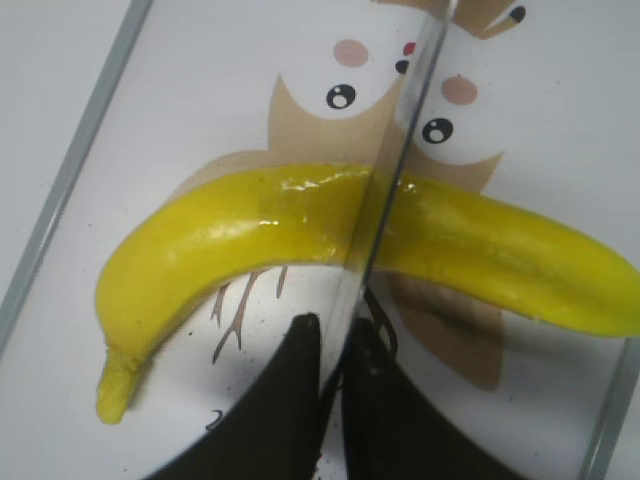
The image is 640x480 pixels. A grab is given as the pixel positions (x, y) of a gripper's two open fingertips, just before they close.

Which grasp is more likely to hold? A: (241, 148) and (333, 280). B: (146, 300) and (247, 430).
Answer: A

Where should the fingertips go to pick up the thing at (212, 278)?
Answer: [[147, 189], [247, 318]]

